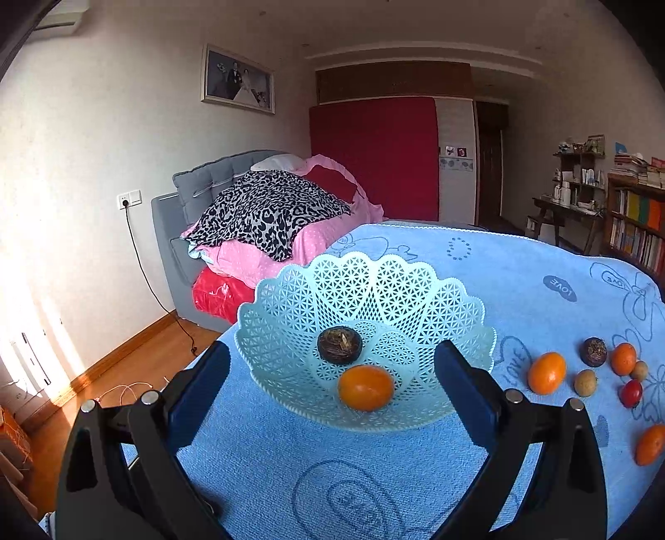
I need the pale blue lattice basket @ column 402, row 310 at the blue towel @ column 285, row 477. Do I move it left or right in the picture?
Left.
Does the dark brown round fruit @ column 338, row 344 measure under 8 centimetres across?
Yep.
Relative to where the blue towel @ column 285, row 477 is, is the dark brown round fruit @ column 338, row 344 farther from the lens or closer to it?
Farther.
